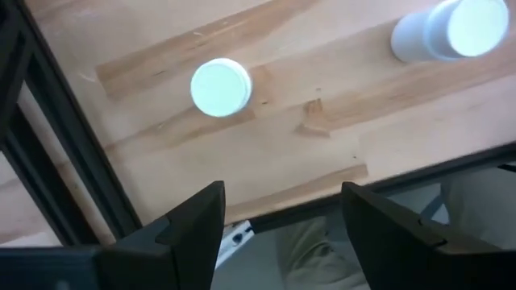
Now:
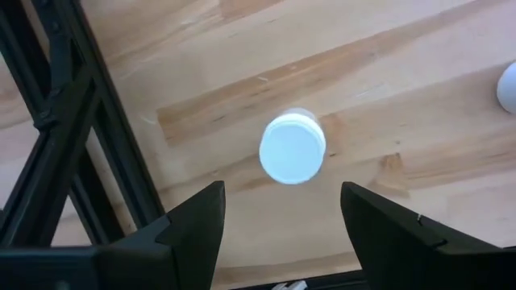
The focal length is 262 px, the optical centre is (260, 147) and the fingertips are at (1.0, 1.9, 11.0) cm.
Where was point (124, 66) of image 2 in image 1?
[56, 21]
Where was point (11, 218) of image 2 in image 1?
out of view
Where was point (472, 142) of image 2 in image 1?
[375, 87]
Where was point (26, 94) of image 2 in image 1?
out of view
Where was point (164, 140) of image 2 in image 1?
[105, 97]
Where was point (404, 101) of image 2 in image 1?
[321, 52]
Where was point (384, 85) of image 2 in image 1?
[304, 39]
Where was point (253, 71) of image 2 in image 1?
[189, 26]
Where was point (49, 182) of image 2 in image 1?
out of view
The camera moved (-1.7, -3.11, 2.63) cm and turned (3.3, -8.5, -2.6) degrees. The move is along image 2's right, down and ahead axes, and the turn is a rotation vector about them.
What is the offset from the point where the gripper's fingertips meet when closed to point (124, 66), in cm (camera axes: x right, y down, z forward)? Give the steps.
Same point in image 1: (56, 21)
Lens distortion: small
With the camera's turn undone = (56, 21) rotated by (-3.3, 8.5, 2.6) degrees = (121, 42)
Parallax in y = 42 − 66 = -24 px
Pixels from centre = 42 − 147 = -105 px
Depth = (focal length × move down − pixels from centre × move ahead) / parallax = (262 × (-3.11) − (-105) × 2.63) / (-24) = (-814.82 − (-276.15)) / (-24) = -538.67 / (-24) = 22.4 cm
Right of the camera ≈ -11.7 cm
Down from the camera ≈ -7.1 cm
From the fingertips = (right, down, depth) − fingertips = (-11.7, -7.1, 22.4) − (1.0, 1.9, 11.0) = (-12.7, -9.0, 11.4) cm
Between the fingers? no
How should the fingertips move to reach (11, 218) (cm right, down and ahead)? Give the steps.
Same point in image 1: out of view, so can't triangulate
Depth by eye ≈ 13.7 cm
Right of the camera ≈ -13.2 cm
Down from the camera ≈ 3.7 cm
From the fingertips = (right, down, depth) − fingertips = (-13.2, 3.7, 13.7) − (1.0, 1.9, 11.0) = (-14.2, 1.8, 2.7) cm
Between the fingers? no
